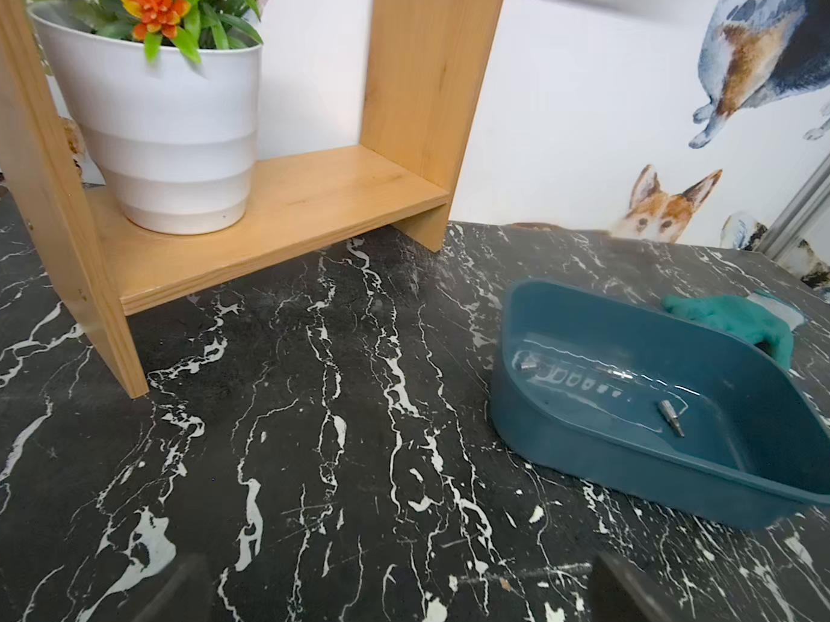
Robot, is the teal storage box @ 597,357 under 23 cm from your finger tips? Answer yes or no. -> No
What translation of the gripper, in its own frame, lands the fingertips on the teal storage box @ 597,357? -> Right: 19.2 cm, down: 10.0 cm and forward: 28.7 cm
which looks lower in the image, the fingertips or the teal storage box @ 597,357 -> The fingertips
